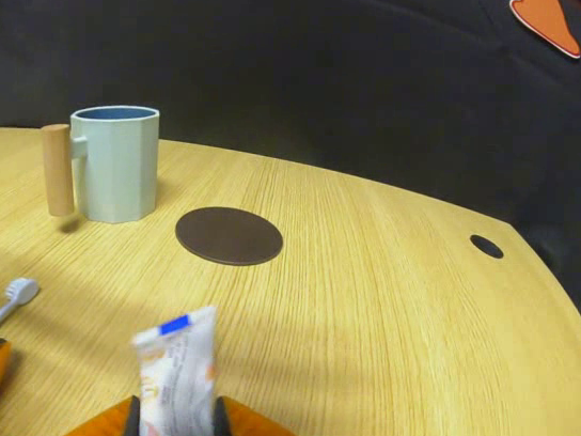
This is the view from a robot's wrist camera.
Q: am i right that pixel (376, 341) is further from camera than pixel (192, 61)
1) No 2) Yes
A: 1
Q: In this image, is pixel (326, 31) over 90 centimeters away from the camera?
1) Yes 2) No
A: 2
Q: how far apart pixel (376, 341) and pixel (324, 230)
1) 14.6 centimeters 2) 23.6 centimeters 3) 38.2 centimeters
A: 1
